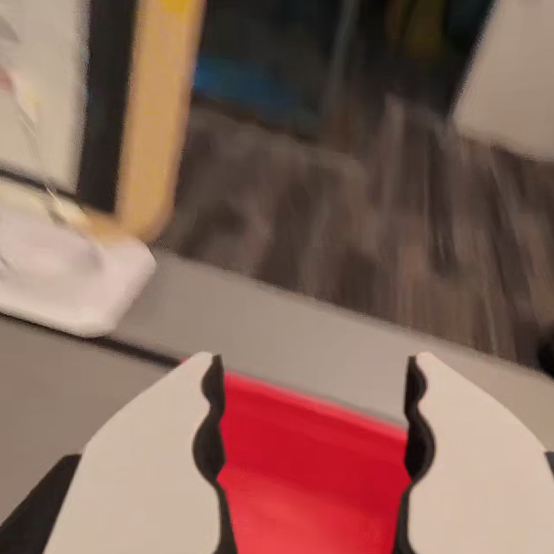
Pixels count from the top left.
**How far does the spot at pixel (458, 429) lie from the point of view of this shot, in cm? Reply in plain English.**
Along the camera's viewing axis, the spot at pixel (458, 429) is 9.1 cm out.

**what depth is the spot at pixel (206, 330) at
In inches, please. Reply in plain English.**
The spot at pixel (206, 330) lies at roughly 22.0 in from the camera.

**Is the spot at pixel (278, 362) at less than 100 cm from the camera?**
yep

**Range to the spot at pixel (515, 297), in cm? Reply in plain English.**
The spot at pixel (515, 297) lies at roughly 216.0 cm from the camera.

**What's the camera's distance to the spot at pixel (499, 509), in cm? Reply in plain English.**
The camera is separated from the spot at pixel (499, 509) by 7.0 cm.

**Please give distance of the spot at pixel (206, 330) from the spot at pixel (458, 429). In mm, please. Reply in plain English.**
The distance separating the spot at pixel (206, 330) and the spot at pixel (458, 429) is roughly 483 mm.

